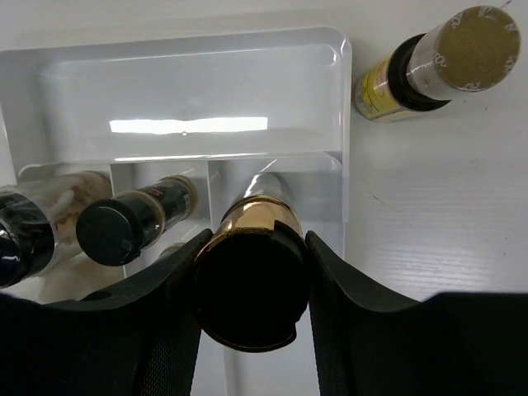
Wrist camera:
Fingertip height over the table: 13 cm
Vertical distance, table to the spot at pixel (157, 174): 0 cm
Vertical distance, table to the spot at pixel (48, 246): 9 cm
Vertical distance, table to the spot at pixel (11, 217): 11 cm
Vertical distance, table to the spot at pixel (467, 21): 15 cm
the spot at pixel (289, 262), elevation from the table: 17 cm
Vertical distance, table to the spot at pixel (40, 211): 9 cm
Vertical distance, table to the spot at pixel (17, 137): 3 cm
